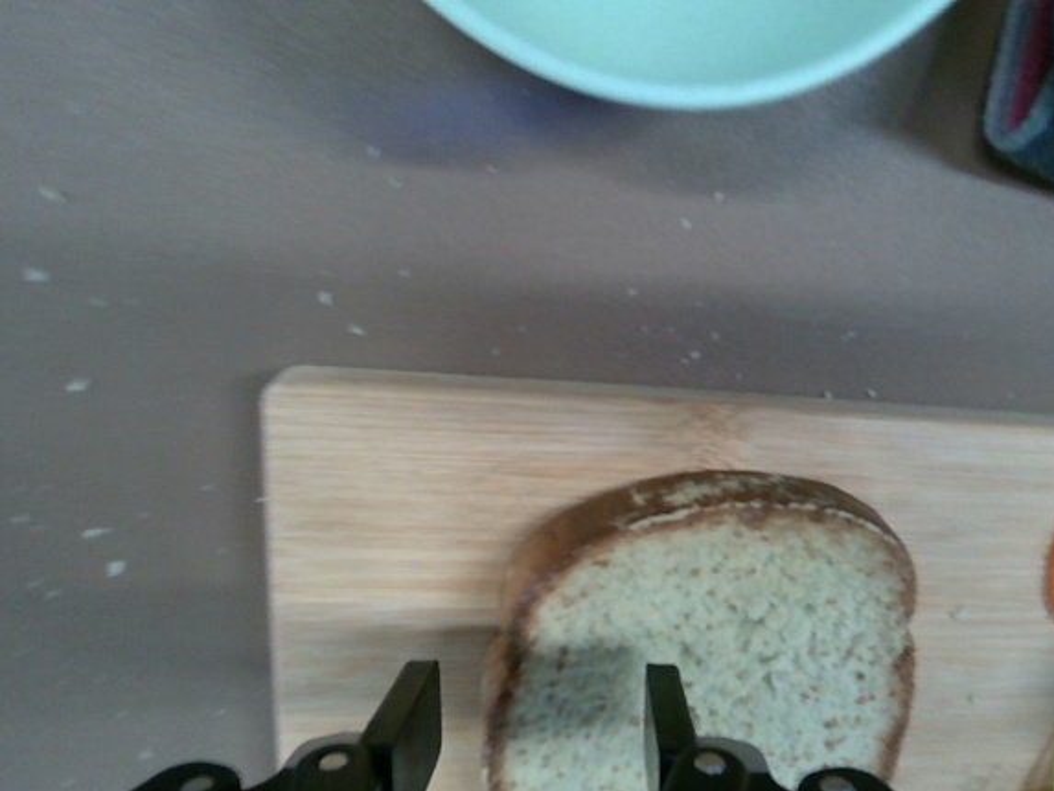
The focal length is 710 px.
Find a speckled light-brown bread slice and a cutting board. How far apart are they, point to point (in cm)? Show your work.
Speckled light-brown bread slice: pixel (766, 584), depth ≈ 15.9 cm
Cutting board: pixel (407, 479), depth ≈ 15.9 cm
Offset in the image plane ≈ 8.4 cm
Depth offset = 15.9 - 15.9 = 0.0 cm
Straight-line distance = √(offset in the image plane² + depth offset²) = √(8.4² + 0.0²) = 8.4 cm
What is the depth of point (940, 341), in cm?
18.6
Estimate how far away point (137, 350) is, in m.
0.153
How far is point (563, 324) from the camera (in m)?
0.167
